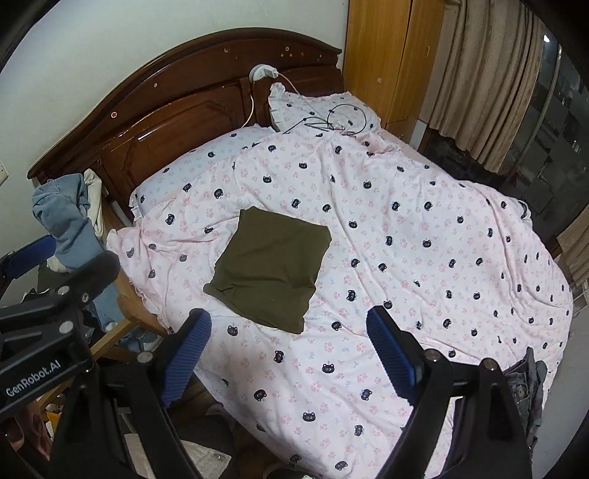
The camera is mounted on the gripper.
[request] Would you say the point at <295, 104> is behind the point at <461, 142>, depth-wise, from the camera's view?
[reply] no
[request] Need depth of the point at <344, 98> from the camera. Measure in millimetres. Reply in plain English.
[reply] The point at <344, 98> sits 1225 mm from the camera.
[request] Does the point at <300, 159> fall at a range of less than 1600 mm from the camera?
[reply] yes
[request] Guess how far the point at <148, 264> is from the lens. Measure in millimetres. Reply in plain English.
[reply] The range from the camera to the point at <148, 264> is 629 mm.
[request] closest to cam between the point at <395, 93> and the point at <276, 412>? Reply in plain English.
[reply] Of the point at <395, 93> and the point at <276, 412>, the camera is closer to the point at <276, 412>.
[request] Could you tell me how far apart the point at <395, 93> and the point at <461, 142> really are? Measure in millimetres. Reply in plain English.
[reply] Going straight from the point at <395, 93> to the point at <461, 142> covers 811 mm.
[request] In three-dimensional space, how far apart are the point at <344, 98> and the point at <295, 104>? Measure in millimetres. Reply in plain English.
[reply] The estimated distance from the point at <295, 104> to the point at <344, 98> is 415 mm.
